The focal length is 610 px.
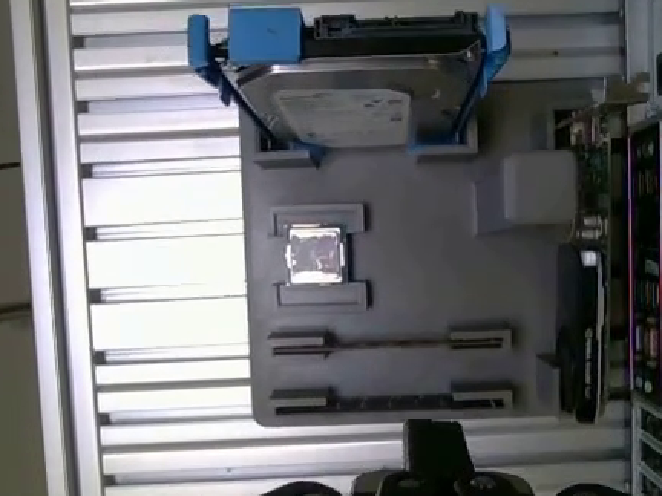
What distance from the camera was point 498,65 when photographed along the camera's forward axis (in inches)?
8.98

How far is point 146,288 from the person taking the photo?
1.289 ft

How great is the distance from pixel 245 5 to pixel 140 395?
0.253 m

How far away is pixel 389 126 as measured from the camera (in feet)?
1.034

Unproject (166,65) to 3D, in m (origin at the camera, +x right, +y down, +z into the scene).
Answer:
(-0.101, -0.113, 0.391)

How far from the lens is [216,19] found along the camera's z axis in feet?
1.274

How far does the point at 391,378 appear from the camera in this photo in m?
0.368

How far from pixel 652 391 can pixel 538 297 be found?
0.084 metres

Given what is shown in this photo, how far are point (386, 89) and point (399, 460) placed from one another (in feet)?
0.770

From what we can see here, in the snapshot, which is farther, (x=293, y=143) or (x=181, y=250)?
(x=181, y=250)

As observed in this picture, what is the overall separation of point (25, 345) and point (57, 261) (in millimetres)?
963

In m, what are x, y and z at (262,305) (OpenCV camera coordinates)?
(-0.041, 0.035, 0.374)

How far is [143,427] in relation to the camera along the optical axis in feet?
1.287

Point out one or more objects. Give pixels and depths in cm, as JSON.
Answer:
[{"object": "black expansion card", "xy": [583, 334], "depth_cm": 29.3}, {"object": "blue bracket", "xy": [265, 35], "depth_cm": 22.5}, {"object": "small square processor", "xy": [316, 254], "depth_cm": 36.2}]

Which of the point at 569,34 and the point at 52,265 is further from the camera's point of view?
the point at 52,265

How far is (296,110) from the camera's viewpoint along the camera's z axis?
11.17 inches

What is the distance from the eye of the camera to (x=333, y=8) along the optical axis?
382 mm

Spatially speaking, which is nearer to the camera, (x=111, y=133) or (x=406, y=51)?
(x=406, y=51)
